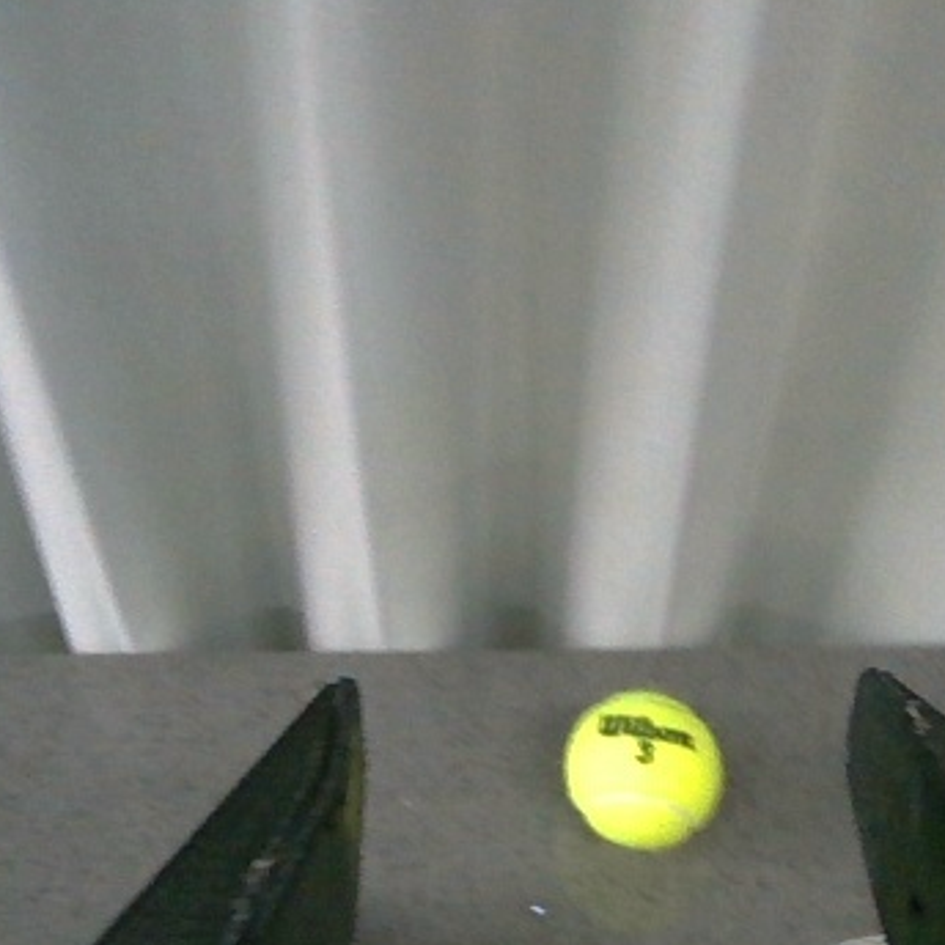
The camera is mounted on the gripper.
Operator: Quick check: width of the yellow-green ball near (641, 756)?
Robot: I'd put it at 69 millimeters.
